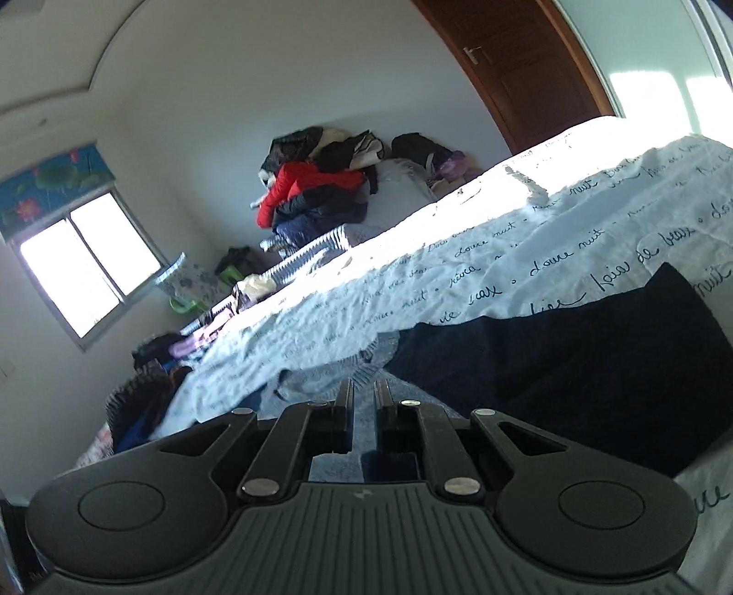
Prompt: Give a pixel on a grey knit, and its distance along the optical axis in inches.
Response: (317, 380), 15.5 in

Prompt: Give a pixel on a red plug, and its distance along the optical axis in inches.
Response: I can't answer that: there isn't a red plug in the photo.

